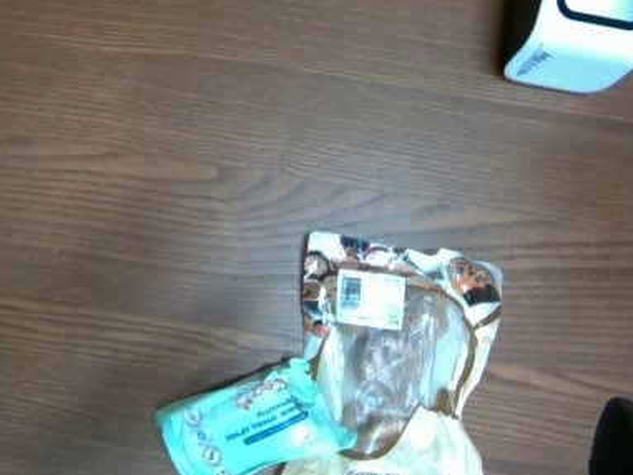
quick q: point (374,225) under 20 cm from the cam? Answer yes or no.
no
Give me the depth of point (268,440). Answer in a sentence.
Judging by eye, point (268,440) is 37.0 cm from the camera.
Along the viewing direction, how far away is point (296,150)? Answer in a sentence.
Point (296,150) appears at a camera distance of 43.1 cm.
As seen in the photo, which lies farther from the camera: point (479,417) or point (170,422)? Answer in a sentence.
Seen from the camera, of point (479,417) and point (170,422) the further one is point (479,417).
